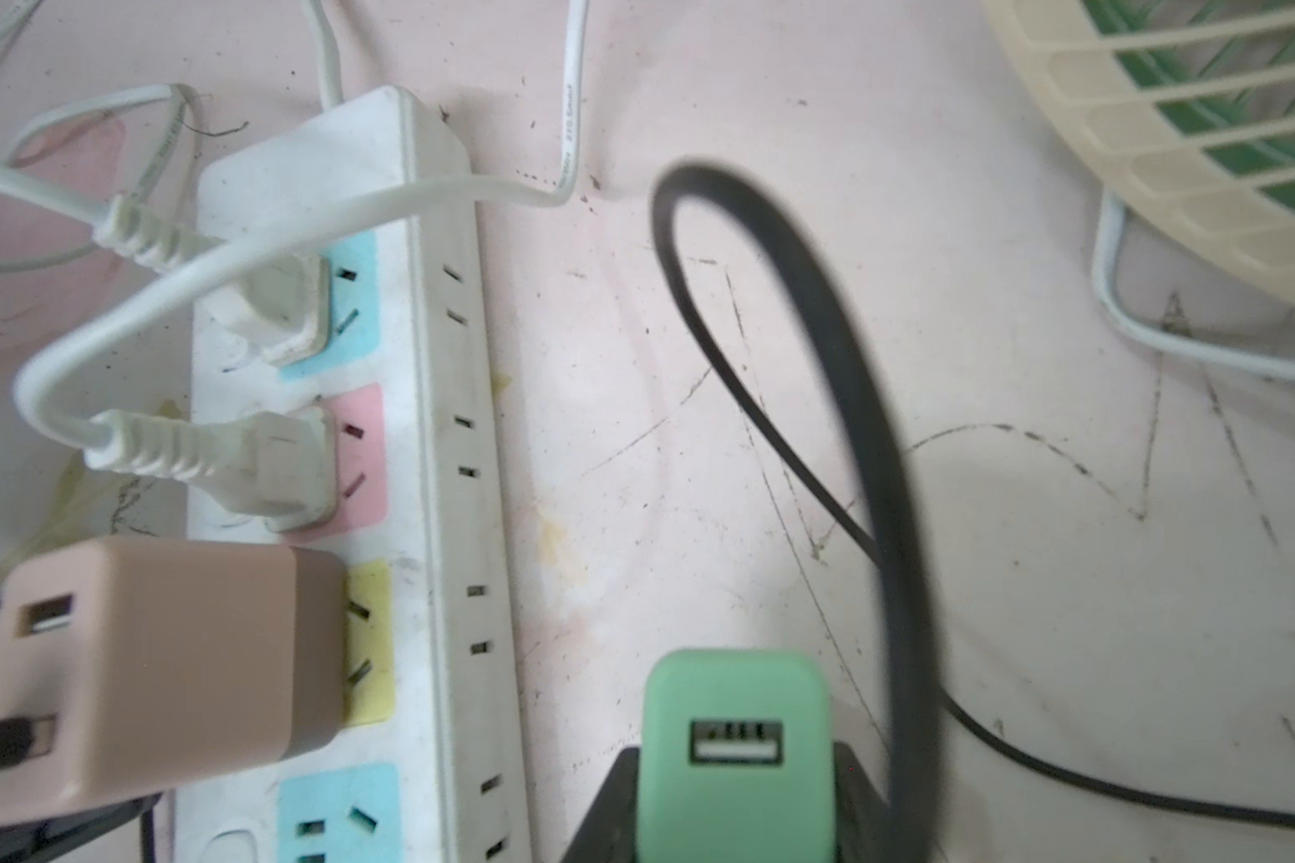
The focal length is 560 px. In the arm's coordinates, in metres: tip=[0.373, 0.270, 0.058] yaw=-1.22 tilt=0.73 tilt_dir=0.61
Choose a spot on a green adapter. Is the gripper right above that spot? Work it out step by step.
Green adapter: pixel (738, 776)
Where the gripper would land: (731, 781)
Gap right in the picture ≈ 0.006 m
Gap up in the picture ≈ 0.006 m
Picture right, in the arm's axes = (cos(yaw), sin(yaw)) = (cos(-1.22), sin(-1.22)) = (0.344, -0.939)
Picture up, in the arm's axes = (-sin(yaw), cos(yaw)) = (0.939, 0.344)
Move = gap right × picture right + gap up × picture up = 0.006 × (0.344, -0.939) + 0.006 × (0.939, 0.344) = (0.008, -0.004) m
Target = tip + move = (0.373, 0.270) + (0.008, -0.004) = (0.381, 0.266) m
Distance to move = √(0.008² + (-0.004)²) = 0.009 m
Lined up (within 0.02 m)? 0.009 < 0.02, so yes
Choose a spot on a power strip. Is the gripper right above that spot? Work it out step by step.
Power strip: pixel (393, 818)
Where the gripper would land: (731, 781)
Gap right in the picture ≈ -0.078 m
Gap up in the picture ≈ -0.015 m
Picture right, in the arm's axes = (cos(yaw), sin(yaw)) = (cos(-1.22), sin(-1.22)) = (0.344, -0.939)
Picture up, in the arm's axes = (-sin(yaw), cos(yaw)) = (0.939, 0.344)
Move = gap right × picture right + gap up × picture up = -0.078 × (0.344, -0.939) + (-0.015) × (0.939, 0.344) = (-0.041, 0.068) m
Target = tip + move = (0.373, 0.270) + (-0.041, 0.068) = (0.332, 0.338) m
Distance to move = √((-0.041)² + 0.068²) = 0.079 m
Lined up (within 0.02 m)? 0.079 ≥ 0.02, so no
